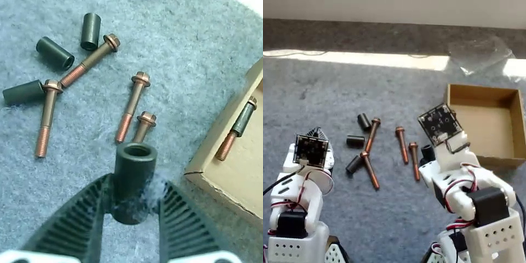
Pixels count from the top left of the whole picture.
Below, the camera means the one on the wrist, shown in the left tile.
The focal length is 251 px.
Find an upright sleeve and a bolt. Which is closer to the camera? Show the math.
Upright sleeve: pixel (134, 162), depth ≈ 10.3 cm
Bolt: pixel (132, 106), depth ≈ 25.1 cm
Depths: 10.3 < 25.1
Answer: upright sleeve
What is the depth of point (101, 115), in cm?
25.4
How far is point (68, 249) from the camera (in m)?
0.081
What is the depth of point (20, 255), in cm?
7.1
